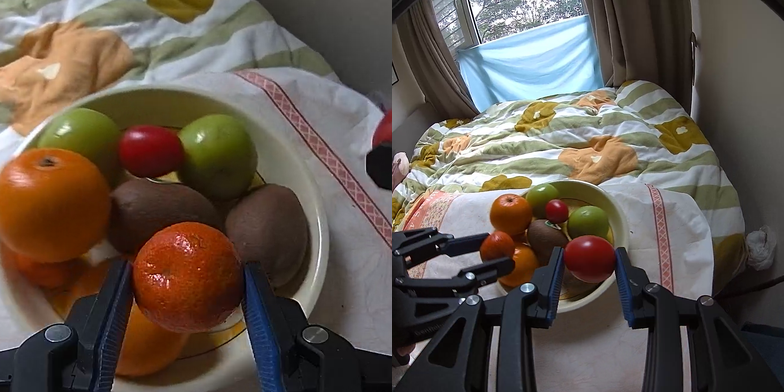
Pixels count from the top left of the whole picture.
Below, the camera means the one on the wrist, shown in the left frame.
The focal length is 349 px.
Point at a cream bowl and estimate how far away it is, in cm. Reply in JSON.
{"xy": [317, 230], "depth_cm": 19.4}
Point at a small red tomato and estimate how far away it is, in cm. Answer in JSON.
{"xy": [151, 150], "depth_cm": 18.3}
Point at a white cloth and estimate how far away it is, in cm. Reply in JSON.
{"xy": [387, 264], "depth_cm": 22.2}
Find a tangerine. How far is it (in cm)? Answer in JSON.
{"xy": [188, 277], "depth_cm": 10.1}
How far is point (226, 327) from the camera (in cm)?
18.5
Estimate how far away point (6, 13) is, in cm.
55.3
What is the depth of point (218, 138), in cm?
19.5
